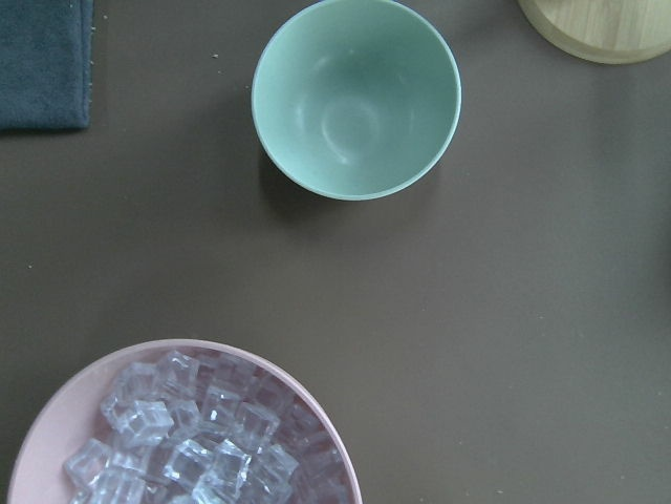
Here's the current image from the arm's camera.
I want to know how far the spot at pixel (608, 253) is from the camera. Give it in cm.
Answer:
34.7
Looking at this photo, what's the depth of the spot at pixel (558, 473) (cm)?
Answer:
33.8
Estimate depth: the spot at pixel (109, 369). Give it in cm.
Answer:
28.5
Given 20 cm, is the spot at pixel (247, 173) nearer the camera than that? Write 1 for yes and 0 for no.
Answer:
0
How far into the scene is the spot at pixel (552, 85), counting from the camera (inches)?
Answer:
14.1
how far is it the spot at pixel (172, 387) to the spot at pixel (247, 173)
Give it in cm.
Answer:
16.4
